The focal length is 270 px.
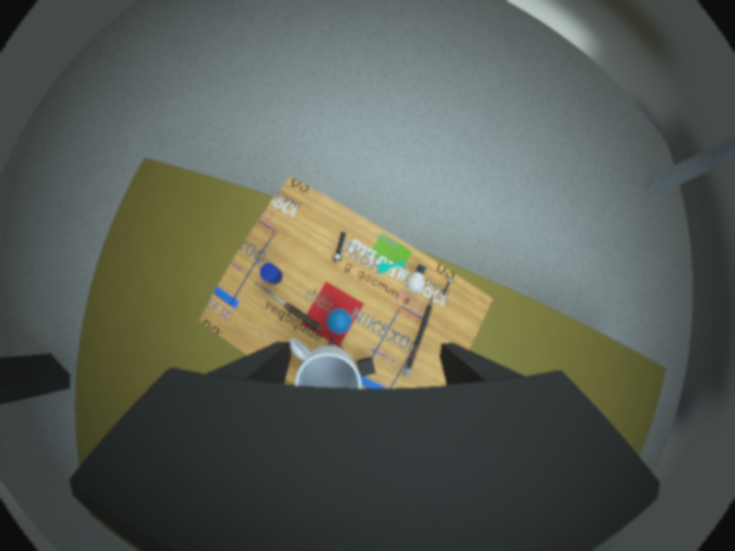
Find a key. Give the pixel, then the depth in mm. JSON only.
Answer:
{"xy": [386, 267], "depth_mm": 449}

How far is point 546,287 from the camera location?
4.015 feet

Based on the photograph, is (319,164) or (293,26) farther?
(293,26)

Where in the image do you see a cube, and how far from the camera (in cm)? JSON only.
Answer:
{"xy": [366, 366], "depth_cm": 40.2}

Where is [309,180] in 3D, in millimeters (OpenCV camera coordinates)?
(-261, -428, 1127)

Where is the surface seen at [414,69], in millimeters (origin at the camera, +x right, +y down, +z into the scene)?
(295, -1304, 1322)

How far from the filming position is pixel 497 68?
1460 mm

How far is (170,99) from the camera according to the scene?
1.089 metres

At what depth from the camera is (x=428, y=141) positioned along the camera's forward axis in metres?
1.241

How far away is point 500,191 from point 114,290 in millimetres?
1592

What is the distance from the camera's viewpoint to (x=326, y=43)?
4.188 feet

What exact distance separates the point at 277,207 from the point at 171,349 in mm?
328

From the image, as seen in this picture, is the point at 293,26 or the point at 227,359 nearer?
the point at 227,359

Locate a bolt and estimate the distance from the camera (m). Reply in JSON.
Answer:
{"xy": [339, 247], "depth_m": 0.433}

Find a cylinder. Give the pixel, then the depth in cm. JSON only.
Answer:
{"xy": [270, 273], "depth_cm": 38.0}

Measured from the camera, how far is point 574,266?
1.279 metres

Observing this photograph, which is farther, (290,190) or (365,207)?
(365,207)

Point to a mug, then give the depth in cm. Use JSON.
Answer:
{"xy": [325, 366], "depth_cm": 41.3}

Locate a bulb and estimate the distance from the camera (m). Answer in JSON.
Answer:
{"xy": [417, 279], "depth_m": 0.431}

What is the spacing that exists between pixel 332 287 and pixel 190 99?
1618 millimetres

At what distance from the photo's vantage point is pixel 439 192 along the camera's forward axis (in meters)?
1.204

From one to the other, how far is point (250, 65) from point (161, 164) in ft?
4.413

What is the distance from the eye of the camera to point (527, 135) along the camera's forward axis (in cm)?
137.1
